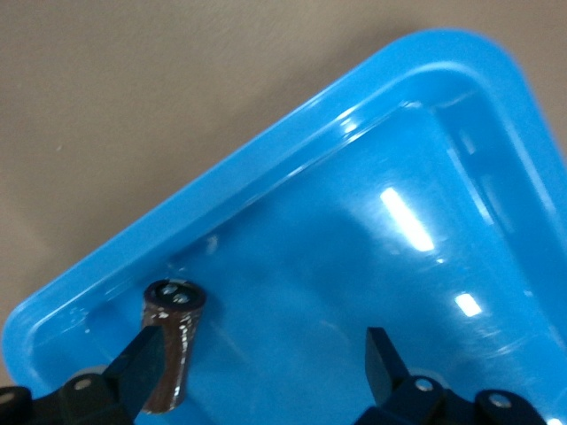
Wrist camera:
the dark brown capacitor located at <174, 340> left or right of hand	left
